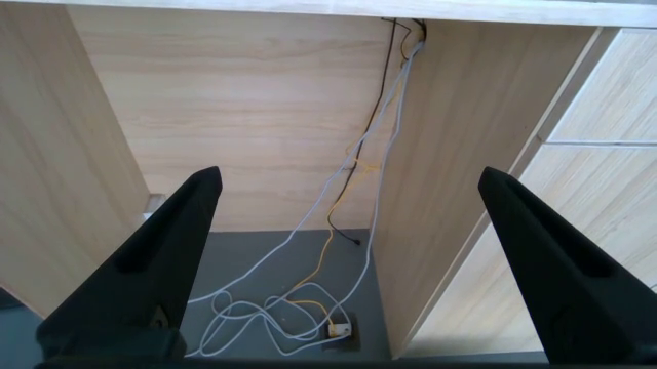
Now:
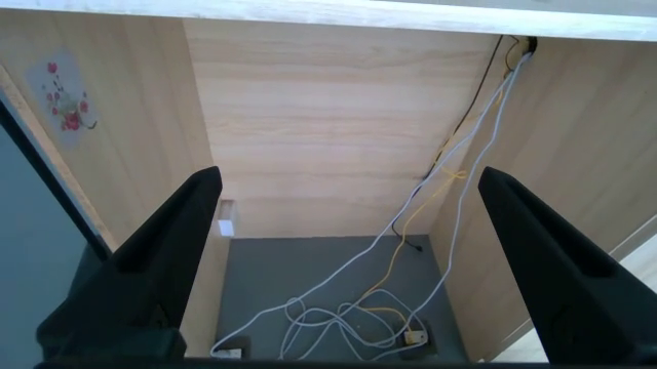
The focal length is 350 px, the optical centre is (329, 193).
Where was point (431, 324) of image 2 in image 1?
[358, 317]
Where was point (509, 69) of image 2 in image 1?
[405, 58]
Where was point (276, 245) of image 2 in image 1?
[213, 238]
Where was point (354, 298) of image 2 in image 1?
[283, 291]
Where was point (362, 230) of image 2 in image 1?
[296, 224]
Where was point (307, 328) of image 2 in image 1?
[231, 321]
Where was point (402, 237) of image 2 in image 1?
[341, 231]
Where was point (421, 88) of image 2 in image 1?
[325, 79]
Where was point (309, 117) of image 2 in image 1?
[218, 109]
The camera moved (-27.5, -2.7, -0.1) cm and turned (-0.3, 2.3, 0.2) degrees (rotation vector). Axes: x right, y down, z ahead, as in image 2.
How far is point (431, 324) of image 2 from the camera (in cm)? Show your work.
In image 1: (358, 317)
Lens distortion: small
Corrected for the turn = (358, 317) rotated by (0.3, -2.3, -0.2) degrees = (344, 315)
Shift in x = 344 - 431 = -87 px
Pixels from centre = 344 - 329 = 15 px
Depth = (focal length * move right - pixels from centre * move ahead) / shift = (350 * (-27.5) - 15 * (-0.1)) / (-87) = (-9625 - (-1.5)) / (-87) = -9623.5 / (-87) = 110.6 cm
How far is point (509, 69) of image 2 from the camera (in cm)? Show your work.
In image 1: (405, 58)
Lens distortion: small
Corrected for the turn = (405, 58) rotated by (0.3, -2.3, -0.2) degrees = (390, 57)
Shift in x = 390 - 509 = -119 px
Pixels from centre = 390 - 329 = 61 px
Depth = (focal length * move right - pixels from centre * move ahead) / shift = (350 * (-27.5) - 61 * (-0.1)) / (-119) = (-9625 - (-6.1)) / (-119) = -9618.9 / (-119) = 80.8 cm
